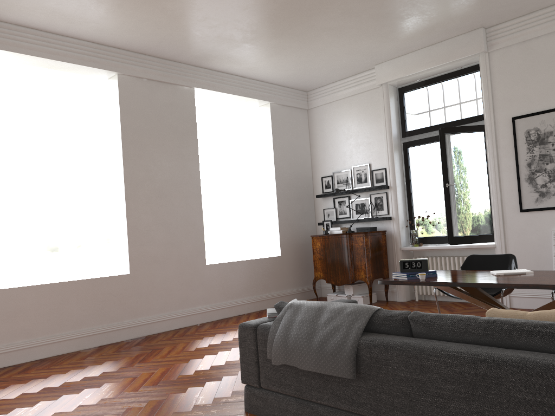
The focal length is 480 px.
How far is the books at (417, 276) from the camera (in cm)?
478.5
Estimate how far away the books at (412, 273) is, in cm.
477.2
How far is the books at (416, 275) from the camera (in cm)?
477.2
